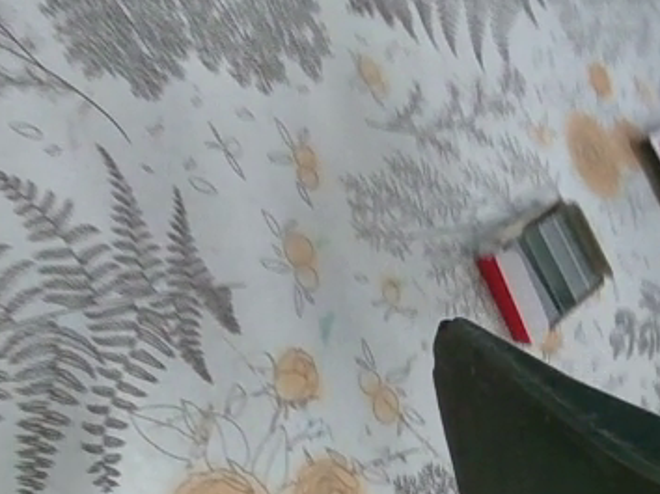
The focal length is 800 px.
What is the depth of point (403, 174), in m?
0.317
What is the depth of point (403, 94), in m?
0.333
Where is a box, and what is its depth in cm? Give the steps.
Pixel: (541, 260)
Edges: (519, 219), (566, 314)
Size in pixels = √((566 − 519)² + (314 − 219)²) = 106 px
Physical size ≈ 4.5 cm
Depth = focal length × physical size / size in pixels = 800 × 4.5 / 106 = 34.0 cm
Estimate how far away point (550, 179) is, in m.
0.375
